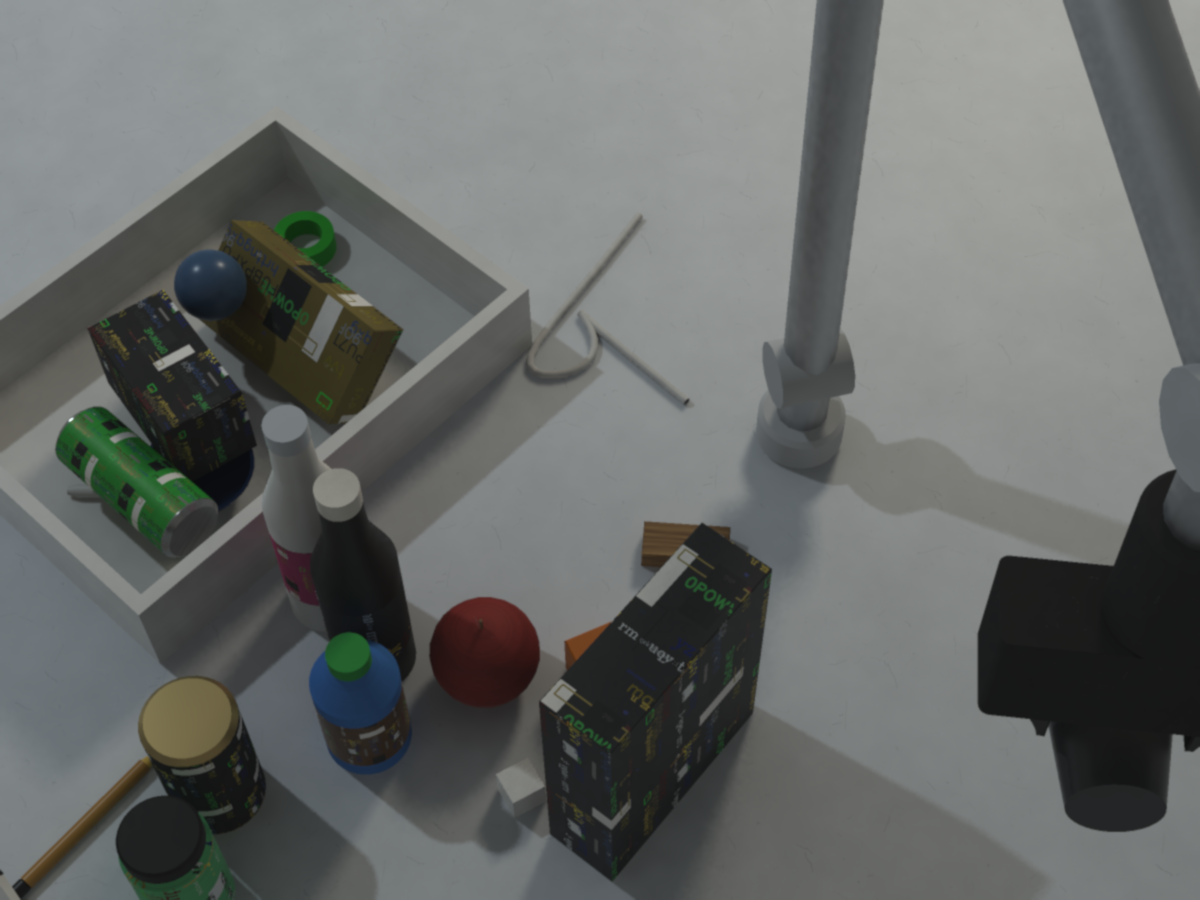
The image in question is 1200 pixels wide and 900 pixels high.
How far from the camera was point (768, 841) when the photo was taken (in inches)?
50.95

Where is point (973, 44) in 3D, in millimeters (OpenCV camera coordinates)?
(349, -379, 1731)

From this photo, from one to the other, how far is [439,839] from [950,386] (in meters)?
0.557

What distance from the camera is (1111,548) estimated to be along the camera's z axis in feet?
4.672

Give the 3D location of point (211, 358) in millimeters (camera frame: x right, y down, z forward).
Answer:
(-296, -70, 1410)

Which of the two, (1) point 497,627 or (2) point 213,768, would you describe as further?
(1) point 497,627

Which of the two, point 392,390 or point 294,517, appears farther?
point 392,390

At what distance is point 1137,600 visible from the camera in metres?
0.828

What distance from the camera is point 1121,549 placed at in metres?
0.839

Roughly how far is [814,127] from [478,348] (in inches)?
15.20

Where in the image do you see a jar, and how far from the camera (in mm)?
(172, 853), 1174 mm

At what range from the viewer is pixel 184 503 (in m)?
1.359

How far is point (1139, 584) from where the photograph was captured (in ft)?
2.695

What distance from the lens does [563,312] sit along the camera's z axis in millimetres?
1551

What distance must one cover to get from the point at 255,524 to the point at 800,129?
0.634 m

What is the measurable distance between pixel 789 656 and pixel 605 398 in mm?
273

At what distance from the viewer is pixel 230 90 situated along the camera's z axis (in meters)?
1.707

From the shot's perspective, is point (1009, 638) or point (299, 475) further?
point (299, 475)
